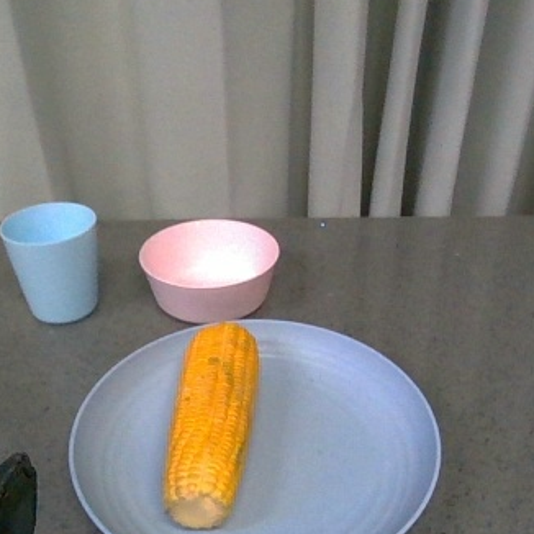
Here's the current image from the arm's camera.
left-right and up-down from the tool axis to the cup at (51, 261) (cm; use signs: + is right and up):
(-16.3, -14.4)
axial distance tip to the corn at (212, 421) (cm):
22.4
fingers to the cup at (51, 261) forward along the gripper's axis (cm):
38.7
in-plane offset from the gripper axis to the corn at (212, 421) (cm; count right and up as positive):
(-3.0, -17.1)
